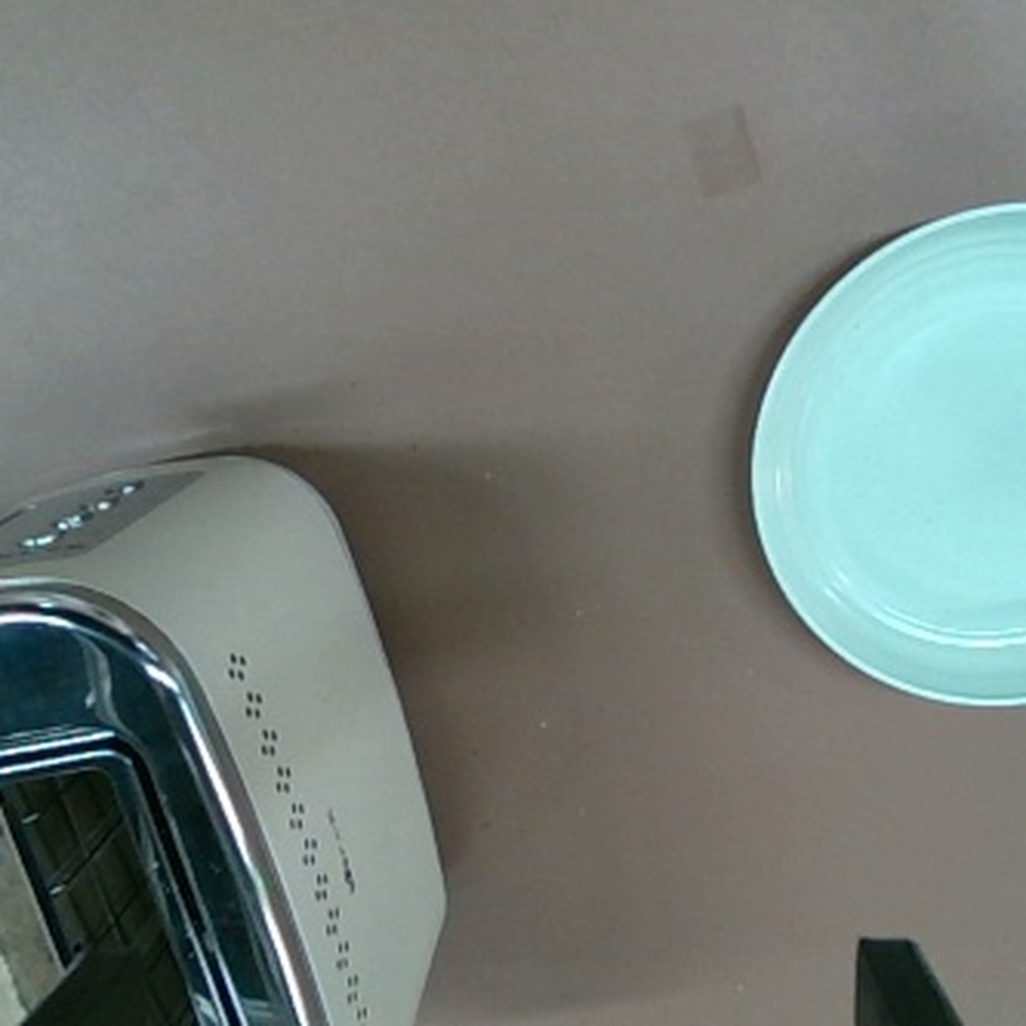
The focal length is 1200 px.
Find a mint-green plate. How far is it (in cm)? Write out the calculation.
Pixel: (1018, 435)
Endpoints: (1015, 204), (1015, 704)
Apparent size = 704 - 204 = 500 px
Physical size: about 20.0 cm
Distance = focal length * physical size / apparent size = 1200 * 20.0 / 500 = 48.0 cm
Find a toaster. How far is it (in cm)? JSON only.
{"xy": [127, 691], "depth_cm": 32.8}
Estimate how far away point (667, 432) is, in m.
0.486
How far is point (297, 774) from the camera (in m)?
0.384
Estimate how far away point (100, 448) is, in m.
0.499
